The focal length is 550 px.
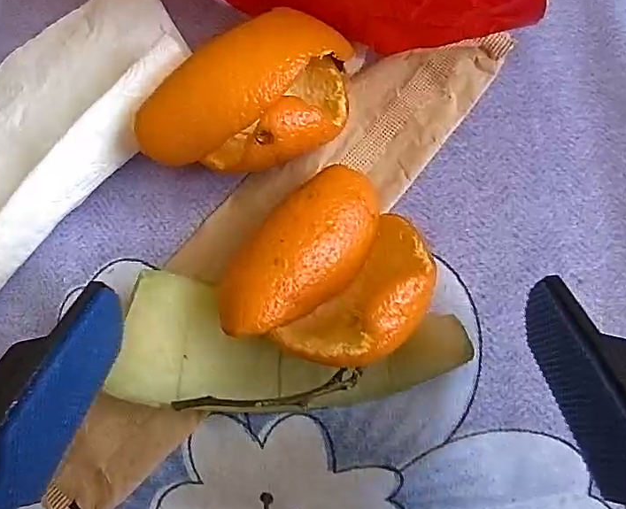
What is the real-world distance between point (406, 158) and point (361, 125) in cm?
1.6

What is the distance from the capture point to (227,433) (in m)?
0.138

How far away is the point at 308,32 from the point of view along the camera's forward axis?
13.3 centimetres

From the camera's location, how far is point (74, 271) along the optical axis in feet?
0.508

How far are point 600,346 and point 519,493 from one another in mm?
60

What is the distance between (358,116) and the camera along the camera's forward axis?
0.152 m

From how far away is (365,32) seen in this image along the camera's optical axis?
144 millimetres

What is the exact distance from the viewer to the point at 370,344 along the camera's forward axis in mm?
107

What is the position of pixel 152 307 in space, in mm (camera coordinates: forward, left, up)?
(131, 39, -14)

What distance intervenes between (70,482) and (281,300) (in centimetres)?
8.9

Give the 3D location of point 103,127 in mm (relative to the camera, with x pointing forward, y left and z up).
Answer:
(140, 59, 33)

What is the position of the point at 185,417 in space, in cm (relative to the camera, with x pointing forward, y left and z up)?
(14.0, 3.4, -4.5)

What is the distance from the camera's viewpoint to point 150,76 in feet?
0.457

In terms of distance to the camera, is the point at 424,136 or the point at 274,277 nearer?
the point at 274,277

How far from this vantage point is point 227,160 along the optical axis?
0.137 metres

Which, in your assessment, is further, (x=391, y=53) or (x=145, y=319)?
(x=391, y=53)

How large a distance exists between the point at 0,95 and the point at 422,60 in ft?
0.500

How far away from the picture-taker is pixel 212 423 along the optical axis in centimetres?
14.0

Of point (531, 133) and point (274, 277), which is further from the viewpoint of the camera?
point (531, 133)

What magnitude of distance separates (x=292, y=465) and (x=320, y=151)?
0.280ft
